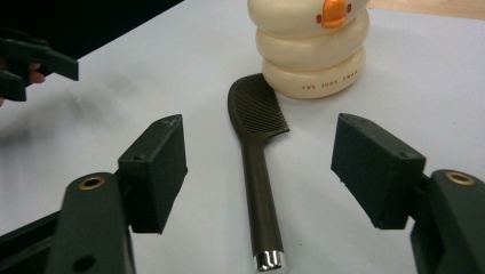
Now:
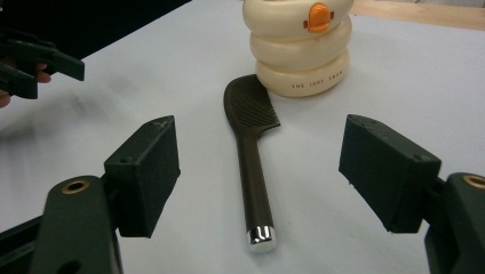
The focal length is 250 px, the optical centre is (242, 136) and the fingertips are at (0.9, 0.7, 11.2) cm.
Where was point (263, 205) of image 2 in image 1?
[271, 226]
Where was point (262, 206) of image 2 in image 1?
[270, 227]
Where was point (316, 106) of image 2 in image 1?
[329, 109]
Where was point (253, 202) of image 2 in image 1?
[260, 220]
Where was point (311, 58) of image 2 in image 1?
[324, 57]
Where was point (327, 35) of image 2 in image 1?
[342, 31]
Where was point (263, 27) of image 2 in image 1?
[271, 23]
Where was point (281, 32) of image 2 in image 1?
[291, 28]
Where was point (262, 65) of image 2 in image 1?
[269, 64]
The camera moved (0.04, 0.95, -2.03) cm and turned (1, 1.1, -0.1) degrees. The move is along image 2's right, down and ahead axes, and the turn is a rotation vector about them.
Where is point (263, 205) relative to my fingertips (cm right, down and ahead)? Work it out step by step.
In image 1: (271, 226)
Lens distortion: small
Corrected for the turn = (271, 226) rotated by (-1, -1.1, 0.1) degrees = (266, 231)
Disparity in y = 231 - 205 = 26 px
Pixels from centre = 231 - 136 = 95 px
Depth = (focal length × move down - pixels from centre × move ahead) / disparity = (250 × 0.95 - 95 × (-2.03)) / 26 = (237.5 - (-192.85)) / 26 = 430.35 / 26 = 16.6 cm
Right of the camera = (x - centre x) × depth / focal length = (263 - 242) × 16.6 / 250 = 1.4 cm
Down from the camera = (y - centre y) × depth / focal length = (205 - 136) × 16.6 / 250 = 4.6 cm
From the fingertips = (right, down, depth) - fingertips = (1.4, 4.6, 16.6) - (0.9, 0.7, 11.2) = (0.5, 3.9, 5.4) cm
Between the fingers? no
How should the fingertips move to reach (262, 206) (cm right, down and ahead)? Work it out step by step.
In image 1: (270, 227)
Lens distortion: small
Corrected for the turn = (270, 227) rotated by (-1, -1.1, 0.1) degrees = (265, 232)
Disparity in y = 232 - 206 = 26 px
Pixels from centre = 232 - 136 = 96 px
Depth = (focal length × move down - pixels from centre × move ahead) / disparity = (250 × 0.95 - 96 × (-2.03)) / 26 = (237.5 - (-194.88)) / 26 = 432.38 / 26 = 16.6 cm
Right of the camera = (x - centre x) × depth / focal length = (262 - 242) × 16.6 / 250 = 1.3 cm
Down from the camera = (y - centre y) × depth / focal length = (206 - 136) × 16.6 / 250 = 4.6 cm
From the fingertips = (right, down, depth) - fingertips = (1.3, 4.6, 16.6) - (0.9, 0.7, 11.2) = (0.4, 3.9, 5.4) cm
Between the fingers? no
